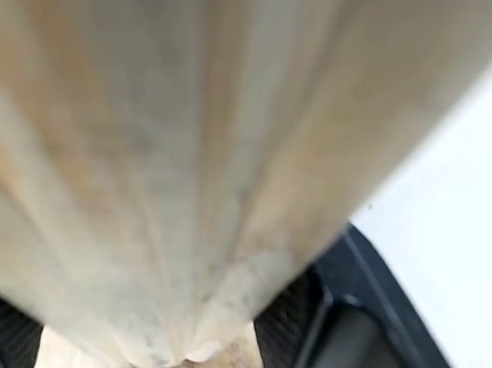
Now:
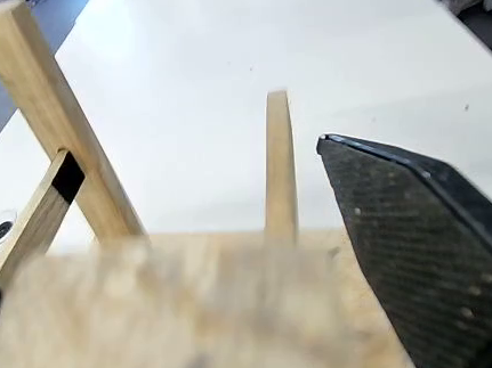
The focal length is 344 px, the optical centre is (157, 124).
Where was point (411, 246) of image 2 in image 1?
on the gripper
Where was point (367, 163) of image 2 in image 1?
on the gripper
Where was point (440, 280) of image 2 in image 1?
on the gripper
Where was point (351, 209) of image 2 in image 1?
on the gripper
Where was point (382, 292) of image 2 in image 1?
on the gripper
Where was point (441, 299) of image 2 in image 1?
on the gripper
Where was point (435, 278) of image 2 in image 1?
on the gripper
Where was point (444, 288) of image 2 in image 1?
on the gripper
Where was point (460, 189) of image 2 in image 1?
on the gripper
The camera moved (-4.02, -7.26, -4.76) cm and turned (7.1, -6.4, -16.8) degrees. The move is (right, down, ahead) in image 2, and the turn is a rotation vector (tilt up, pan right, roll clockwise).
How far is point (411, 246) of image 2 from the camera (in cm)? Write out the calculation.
Same point in image 1: it moves with the camera, so can't triangulate
Estimated depth ~ 6.9 cm
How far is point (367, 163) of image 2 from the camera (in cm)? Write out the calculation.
Same point in image 1: it moves with the camera, so can't triangulate
Estimated depth ~ 8.0 cm
